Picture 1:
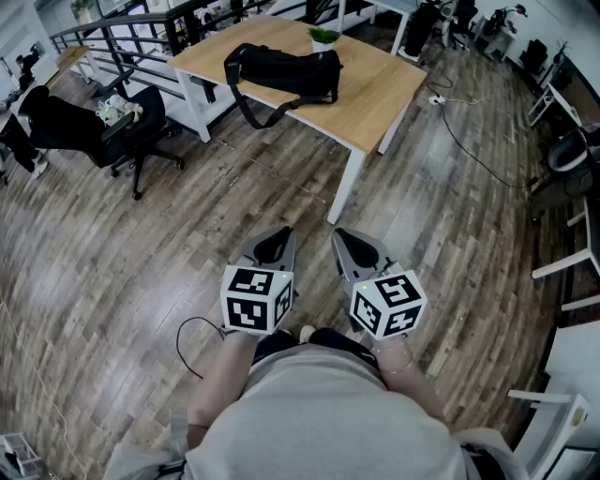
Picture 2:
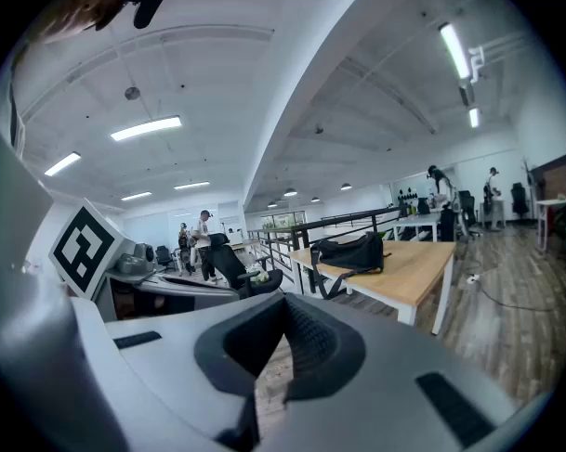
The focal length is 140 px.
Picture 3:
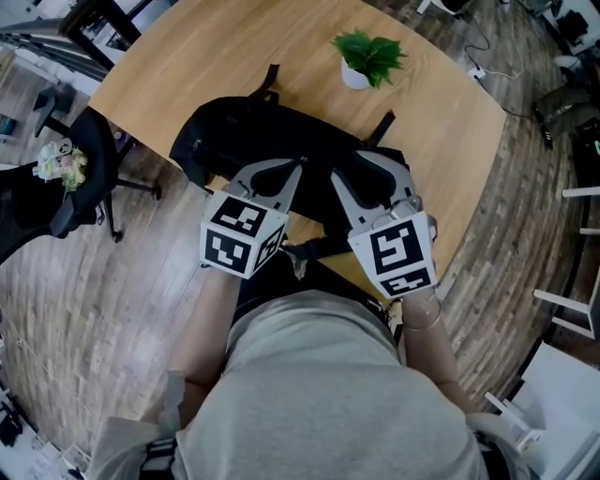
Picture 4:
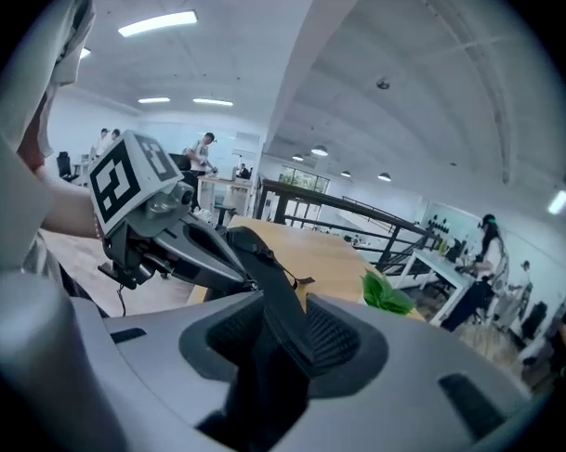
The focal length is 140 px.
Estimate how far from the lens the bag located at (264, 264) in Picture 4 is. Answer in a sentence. From the lens, the bag located at (264, 264) in Picture 4 is about 0.31 m away.
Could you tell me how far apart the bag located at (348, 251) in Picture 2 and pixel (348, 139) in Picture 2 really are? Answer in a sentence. From the bag located at (348, 251) in Picture 2 to pixel (348, 139) in Picture 2 it is 4.77 m.
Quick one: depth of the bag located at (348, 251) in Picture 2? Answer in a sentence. Measured from the camera, the bag located at (348, 251) in Picture 2 is 0.74 m away.
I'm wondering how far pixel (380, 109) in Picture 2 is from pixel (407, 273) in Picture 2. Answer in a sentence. The real-world distance between pixel (407, 273) in Picture 2 and pixel (380, 109) in Picture 2 is approximately 4.18 m.
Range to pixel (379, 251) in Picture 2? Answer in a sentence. From where the picture was taken, pixel (379, 251) in Picture 2 is about 0.59 m away.
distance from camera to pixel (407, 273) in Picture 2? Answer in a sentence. The camera is separated from pixel (407, 273) in Picture 2 by 0.49 m.
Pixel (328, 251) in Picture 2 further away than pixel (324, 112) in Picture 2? no
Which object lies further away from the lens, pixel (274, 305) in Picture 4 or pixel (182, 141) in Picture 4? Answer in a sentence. From the camera's viewpoint, the farther of pixel (274, 305) in Picture 4 and pixel (182, 141) in Picture 4 is pixel (182, 141) in Picture 4.
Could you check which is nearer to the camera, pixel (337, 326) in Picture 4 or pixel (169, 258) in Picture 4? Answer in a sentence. Of the two, pixel (337, 326) in Picture 4 and pixel (169, 258) in Picture 4, the one nearest the camera is pixel (337, 326) in Picture 4.
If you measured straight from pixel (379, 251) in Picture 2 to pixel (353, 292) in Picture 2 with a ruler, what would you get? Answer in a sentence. The 3D distance between pixel (379, 251) in Picture 2 and pixel (353, 292) in Picture 2 comes to 1.42 m.
